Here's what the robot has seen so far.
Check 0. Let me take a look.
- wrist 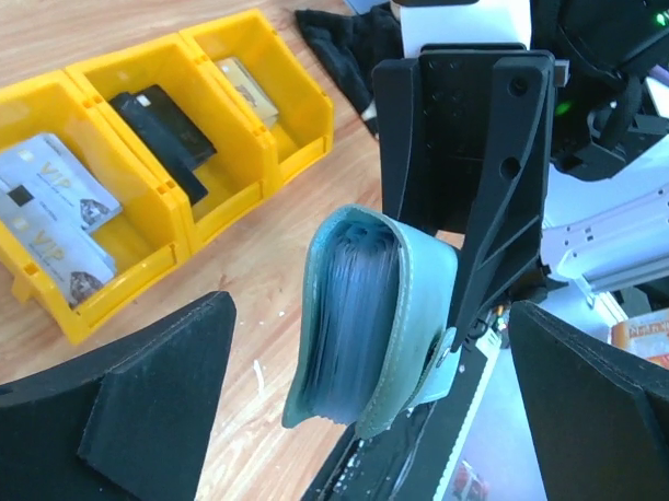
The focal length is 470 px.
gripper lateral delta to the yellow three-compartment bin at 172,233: left by 7 inches
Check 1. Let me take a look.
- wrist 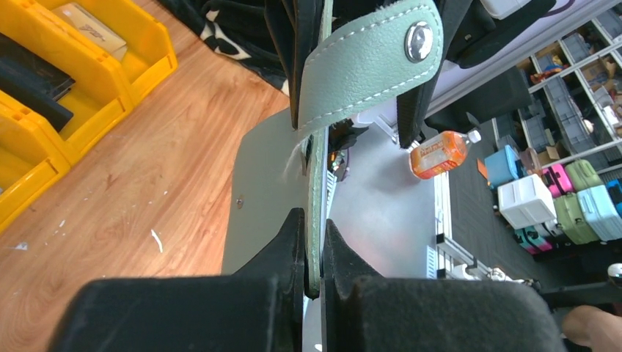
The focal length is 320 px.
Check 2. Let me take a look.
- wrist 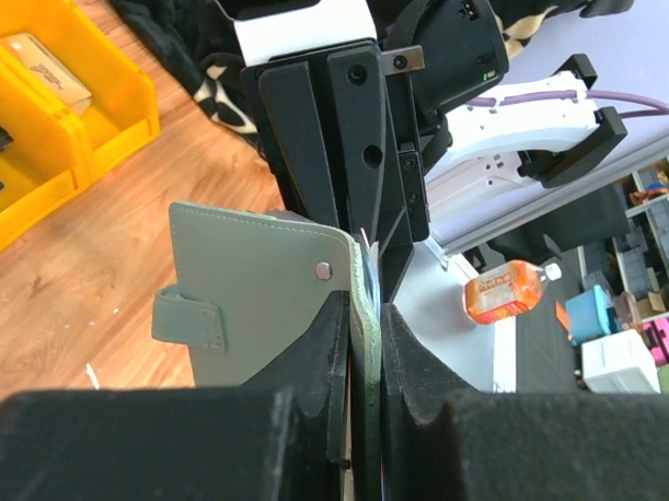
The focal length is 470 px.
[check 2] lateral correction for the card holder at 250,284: left
